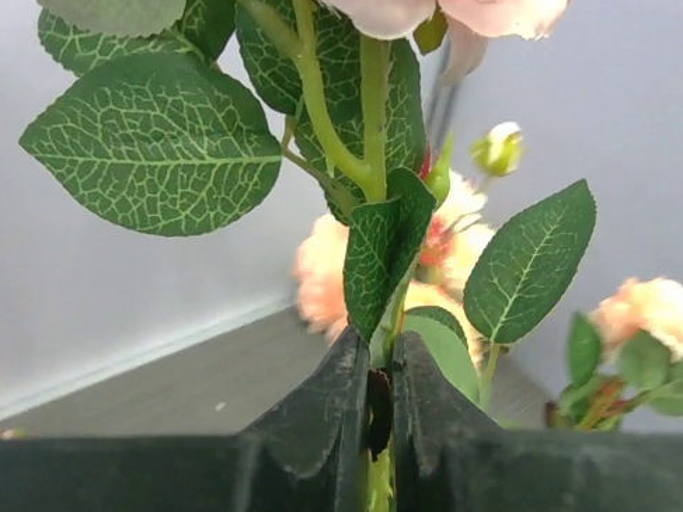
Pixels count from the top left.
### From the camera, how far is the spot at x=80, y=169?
11.0 cm

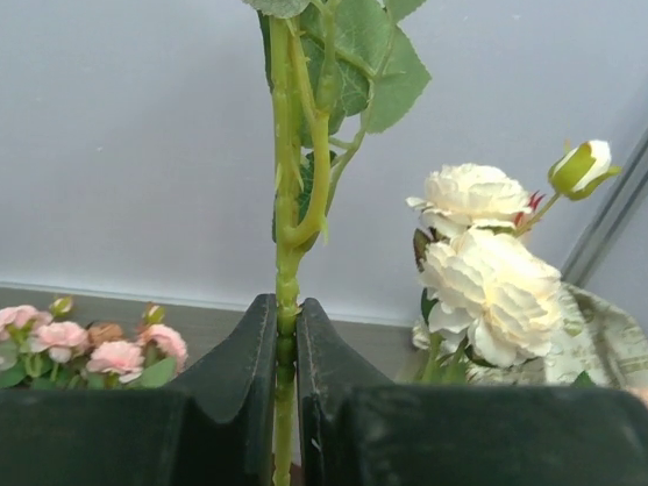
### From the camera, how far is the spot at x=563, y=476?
3.1 cm

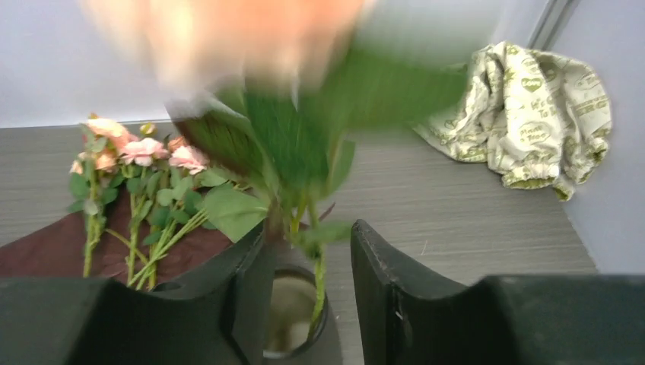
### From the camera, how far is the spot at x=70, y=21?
55.4 cm

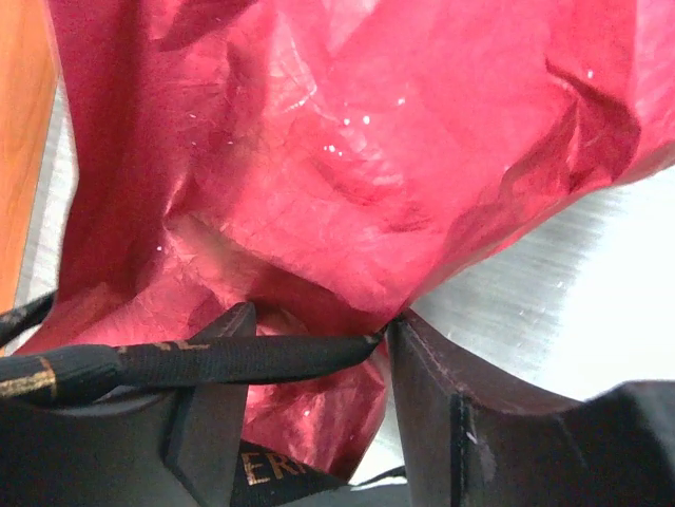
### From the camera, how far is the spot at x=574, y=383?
20.7 cm

